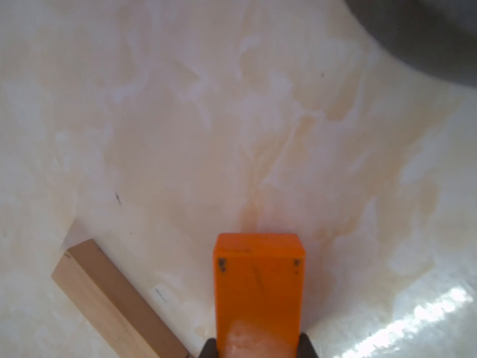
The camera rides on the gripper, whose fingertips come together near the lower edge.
> How much must you move, and which ways, to put your fingers on the plain wood block at 111,303? Measure in m. Roughly is fine.
left 0.07 m, then up 0.00 m, then forward 0.02 m
> Please say distance from gripper finger tip until the orange block at 259,263. Measure in m. Roughly is fine.
approx. 0.04 m
